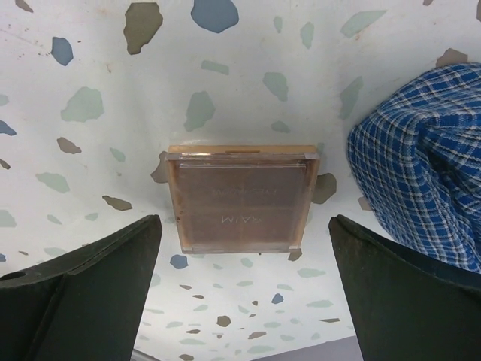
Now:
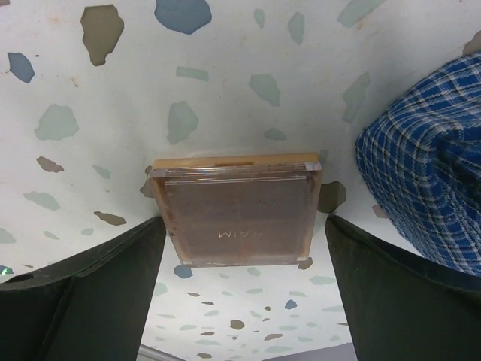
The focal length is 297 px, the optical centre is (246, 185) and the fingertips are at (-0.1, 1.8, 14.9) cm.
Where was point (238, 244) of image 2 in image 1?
[238, 229]
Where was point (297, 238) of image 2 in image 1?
[292, 226]
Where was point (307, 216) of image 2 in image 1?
[302, 204]
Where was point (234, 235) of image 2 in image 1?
[236, 221]
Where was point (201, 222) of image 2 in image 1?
[206, 206]
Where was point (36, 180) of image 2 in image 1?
[51, 161]
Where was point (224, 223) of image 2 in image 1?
[228, 208]
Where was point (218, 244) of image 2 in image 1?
[220, 230]
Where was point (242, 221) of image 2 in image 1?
[244, 206]
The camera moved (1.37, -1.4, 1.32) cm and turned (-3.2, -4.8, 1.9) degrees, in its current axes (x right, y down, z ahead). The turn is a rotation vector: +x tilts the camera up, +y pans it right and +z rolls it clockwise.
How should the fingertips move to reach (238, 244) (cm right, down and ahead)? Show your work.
In image 1: (238, 229)
Lens distortion: small
With the camera's turn undone = (238, 229) rotated by (3.2, 4.8, -1.9) degrees = (264, 212)
Parallax in y = 212 - 244 = -32 px
Pixels from centre = 212 - 185 = 27 px
Depth = (focal length * move down - pixels from centre * move ahead) / parallax = (297 * (-1.4) - 27 * 1.32) / (-32) = (-415.8 - 35.64) / (-32) = -451.44 / (-32) = 14.1 cm
Right of the camera = (x - centre x) * depth / focal length = (238 - 246) * 14.1 / 297 = -0.4 cm
Down from the camera = (y - centre y) * depth / focal length = (244 - 185) * 14.1 / 297 = 2.8 cm
Offset = (right, down, depth) - fingertips = (-0.4, 2.8, 14.1) - (-0.1, 1.8, 14.9) = (-0.3, 1.0, -0.8) cm
Between the fingers? yes
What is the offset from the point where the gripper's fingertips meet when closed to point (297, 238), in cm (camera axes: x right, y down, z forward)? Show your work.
In image 1: (292, 226)
Lens distortion: small
With the camera's turn undone = (292, 226) rotated by (3.2, 4.8, -1.9) degrees = (319, 208)
Parallax in y = 208 - 238 = -30 px
Pixels from centre = 208 - 185 = 23 px
Depth = (focal length * move down - pixels from centre * move ahead) / parallax = (297 * (-1.4) - 23 * 1.32) / (-30) = (-415.8 - 30.36) / (-30) = -446.16 / (-30) = 14.9 cm
Right of the camera = (x - centre x) * depth / focal length = (297 - 246) * 14.9 / 297 = 2.6 cm
Down from the camera = (y - centre y) * depth / focal length = (238 - 185) * 14.9 / 297 = 2.7 cm
Offset = (right, down, depth) - fingertips = (2.6, 2.7, 14.9) - (-0.1, 1.8, 14.9) = (2.7, 0.9, 0.0) cm
Between the fingers? maybe
